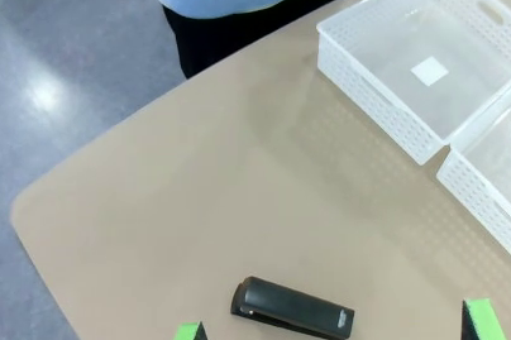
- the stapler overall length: 117 mm.
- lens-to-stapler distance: 413 mm.
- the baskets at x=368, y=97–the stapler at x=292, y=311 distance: 277 mm.
